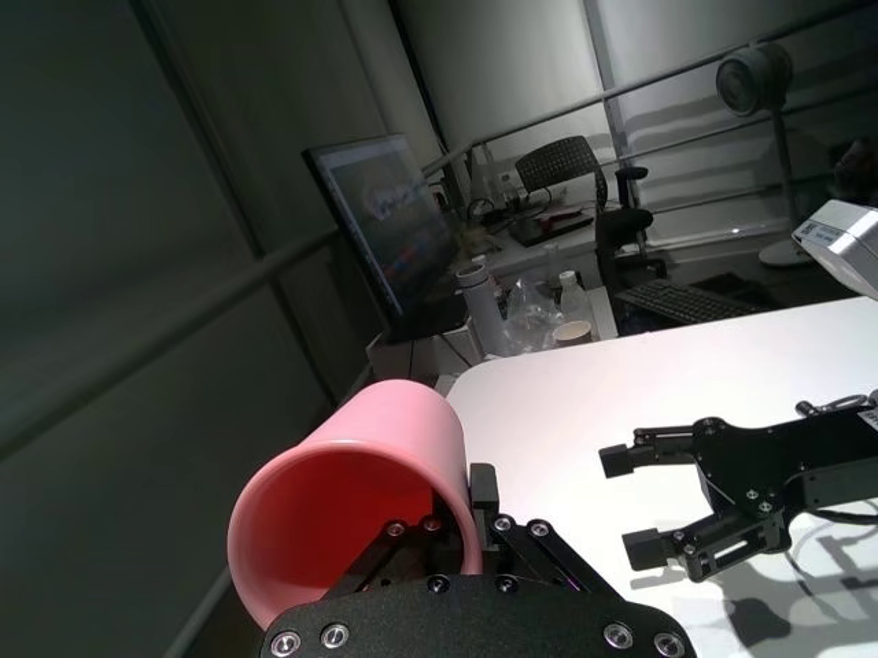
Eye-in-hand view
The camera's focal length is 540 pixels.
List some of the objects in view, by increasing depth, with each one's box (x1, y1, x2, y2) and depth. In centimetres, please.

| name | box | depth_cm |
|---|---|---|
| paper cup | [553, 321, 591, 347] | 102.1 |
| plastic bottle | [560, 270, 594, 326] | 106.3 |
| plastic bottle | [457, 265, 508, 356] | 114.7 |
| clear plastic bag | [505, 278, 562, 355] | 115.1 |
| black keyboard | [616, 278, 767, 325] | 116.0 |
| black computer monitor | [303, 134, 457, 328] | 116.5 |
| white box | [366, 318, 484, 380] | 126.5 |
| plastic bottle | [542, 241, 561, 289] | 134.2 |
| standing fan | [716, 42, 811, 267] | 224.5 |
| black office chair | [516, 136, 667, 280] | 283.6 |

